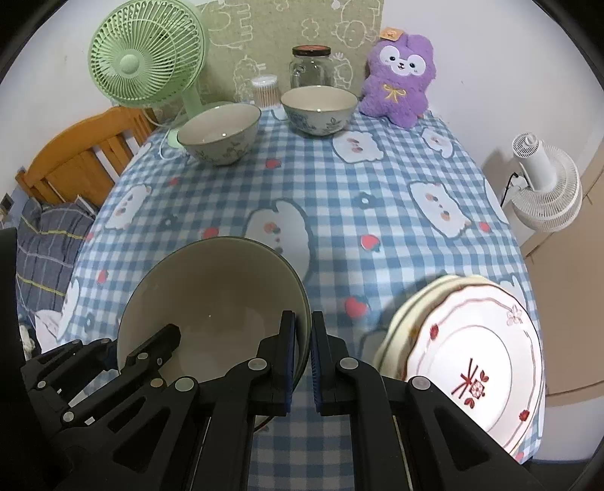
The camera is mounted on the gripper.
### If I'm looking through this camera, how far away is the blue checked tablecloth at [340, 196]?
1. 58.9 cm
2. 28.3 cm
2

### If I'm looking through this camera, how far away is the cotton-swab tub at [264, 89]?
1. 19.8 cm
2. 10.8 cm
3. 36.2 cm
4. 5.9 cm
3

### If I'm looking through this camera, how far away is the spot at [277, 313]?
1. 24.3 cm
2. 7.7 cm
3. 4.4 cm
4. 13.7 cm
4

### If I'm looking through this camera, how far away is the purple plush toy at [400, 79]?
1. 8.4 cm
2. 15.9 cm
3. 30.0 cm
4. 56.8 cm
3

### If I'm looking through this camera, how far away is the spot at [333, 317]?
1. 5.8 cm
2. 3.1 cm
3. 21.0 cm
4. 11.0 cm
3

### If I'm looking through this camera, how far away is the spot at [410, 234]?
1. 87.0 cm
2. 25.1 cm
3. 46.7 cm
2

